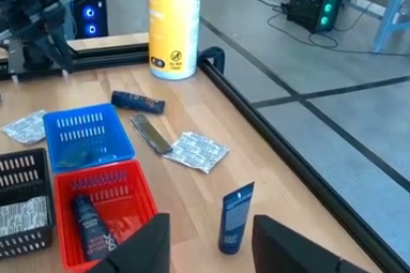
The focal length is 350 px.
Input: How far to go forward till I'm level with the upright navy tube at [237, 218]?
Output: 10.3 in
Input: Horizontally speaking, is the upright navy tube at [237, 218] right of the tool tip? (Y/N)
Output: Y
